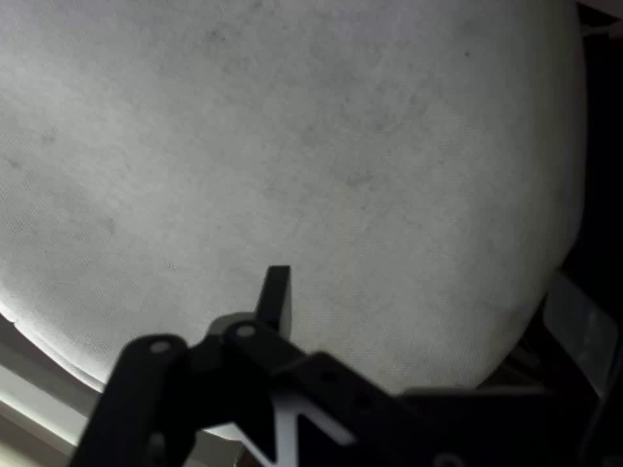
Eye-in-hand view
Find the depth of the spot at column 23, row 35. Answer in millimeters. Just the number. 204
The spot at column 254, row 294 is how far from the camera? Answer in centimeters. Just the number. 23.5
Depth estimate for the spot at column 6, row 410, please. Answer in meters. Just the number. 0.552
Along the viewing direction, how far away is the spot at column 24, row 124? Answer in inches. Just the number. 8.7
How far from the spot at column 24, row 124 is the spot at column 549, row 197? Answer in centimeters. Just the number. 22.9
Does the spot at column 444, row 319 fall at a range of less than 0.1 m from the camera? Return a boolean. False
